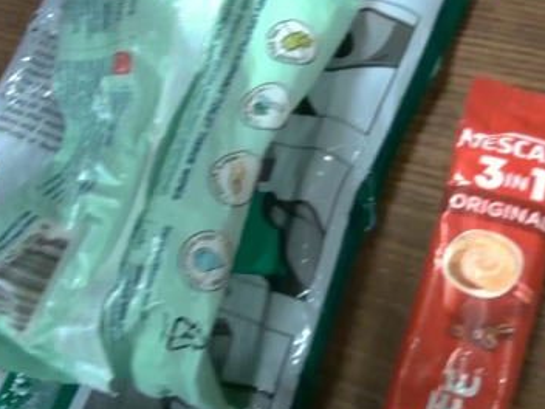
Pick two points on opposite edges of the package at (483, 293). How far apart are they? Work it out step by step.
True span ~ 2.8 cm
Edges: (423, 275), (536, 309)
Span in the image = sqrt((536 - 423)**2 + (309 - 275)**2) = 118 px
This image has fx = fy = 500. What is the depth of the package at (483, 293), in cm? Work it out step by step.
Depth = focal length * true span / span in the image = 500 * 2.8 / 118 = 11.9 cm
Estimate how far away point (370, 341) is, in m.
0.133
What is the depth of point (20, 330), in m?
0.114
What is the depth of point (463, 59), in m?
0.147
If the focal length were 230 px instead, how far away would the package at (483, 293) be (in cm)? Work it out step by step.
Depth = focal length * true span / span in the image = 230 * 2.8 / 118 = 5.5 cm
